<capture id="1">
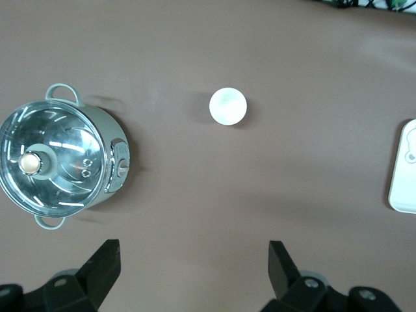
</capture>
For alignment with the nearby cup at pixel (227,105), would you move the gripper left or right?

Easy: right.

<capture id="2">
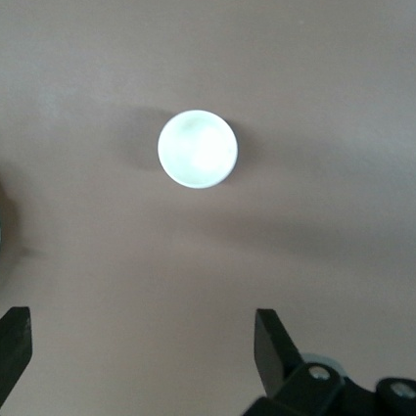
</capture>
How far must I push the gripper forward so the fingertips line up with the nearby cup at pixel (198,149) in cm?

Looks like 23.5 centimeters.

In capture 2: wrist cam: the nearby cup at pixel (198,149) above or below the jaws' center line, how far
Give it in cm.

Moving 7.9 centimeters up aligns it.

